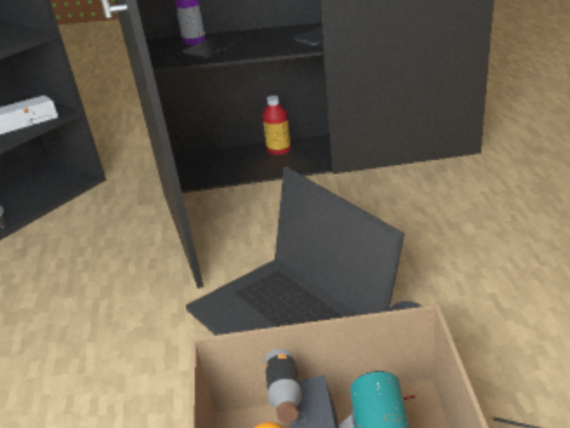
How far from the camera would you say the bottle near (x=282, y=383) is in cm?
Answer: About 98.5 cm
Where along the depth axis is point (x=230, y=296), counting from the camera in cm?
Answer: About 141.9 cm
what depth is the can near (x=379, y=416) at
[cm]
Answer: About 88.8 cm
Guess how far point (x=417, y=340) is from the lens. [cm]
Answer: About 111.5 cm
